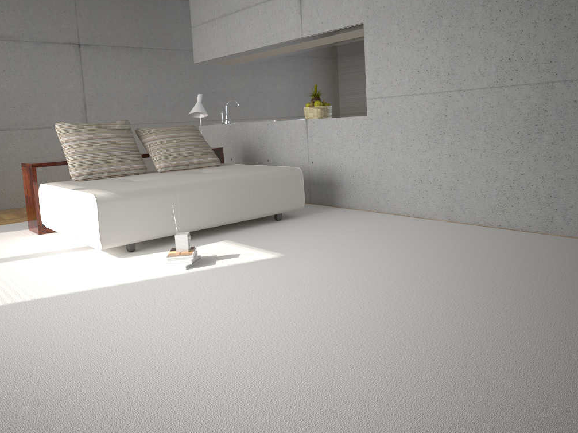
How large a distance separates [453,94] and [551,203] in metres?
1.23

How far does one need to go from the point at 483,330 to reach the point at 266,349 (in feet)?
3.24

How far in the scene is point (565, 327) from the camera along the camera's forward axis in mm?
2343

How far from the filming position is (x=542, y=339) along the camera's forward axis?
87.9 inches

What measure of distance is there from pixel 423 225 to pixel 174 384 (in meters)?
3.12

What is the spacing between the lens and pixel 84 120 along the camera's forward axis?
7.58 m

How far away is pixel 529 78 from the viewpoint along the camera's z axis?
12.8ft

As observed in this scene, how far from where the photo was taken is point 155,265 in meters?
3.75

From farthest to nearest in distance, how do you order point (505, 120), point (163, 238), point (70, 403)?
point (163, 238) → point (505, 120) → point (70, 403)

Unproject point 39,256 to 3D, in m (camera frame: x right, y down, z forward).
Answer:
(-2.07, 0.32, 4.25)

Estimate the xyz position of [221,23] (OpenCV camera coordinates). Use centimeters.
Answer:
(-94, -271, 694)

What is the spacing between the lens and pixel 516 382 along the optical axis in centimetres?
191

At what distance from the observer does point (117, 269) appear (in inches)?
146

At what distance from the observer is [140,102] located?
811 cm

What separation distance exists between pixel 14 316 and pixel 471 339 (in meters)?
2.40

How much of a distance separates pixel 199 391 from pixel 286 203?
3241 millimetres

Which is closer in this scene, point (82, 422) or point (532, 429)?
point (532, 429)

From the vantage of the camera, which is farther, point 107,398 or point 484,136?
point 484,136

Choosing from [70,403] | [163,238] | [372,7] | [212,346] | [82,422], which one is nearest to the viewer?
[82,422]

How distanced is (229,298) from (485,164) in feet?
8.55

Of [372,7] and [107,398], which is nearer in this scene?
[107,398]

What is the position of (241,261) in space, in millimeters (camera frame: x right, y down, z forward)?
(-347, 327, 3730)

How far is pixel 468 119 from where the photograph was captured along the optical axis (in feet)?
14.3
